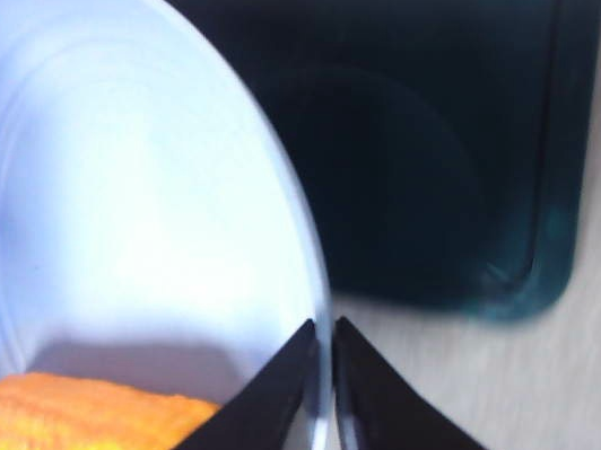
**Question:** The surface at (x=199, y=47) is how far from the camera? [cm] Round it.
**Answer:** 13 centimetres

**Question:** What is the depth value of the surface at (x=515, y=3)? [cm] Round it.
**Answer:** 17 centimetres

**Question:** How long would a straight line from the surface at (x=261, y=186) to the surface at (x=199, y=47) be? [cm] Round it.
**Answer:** 4 centimetres

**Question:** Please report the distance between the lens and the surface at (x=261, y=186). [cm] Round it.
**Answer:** 13 centimetres

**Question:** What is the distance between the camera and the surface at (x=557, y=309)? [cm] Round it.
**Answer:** 17 centimetres

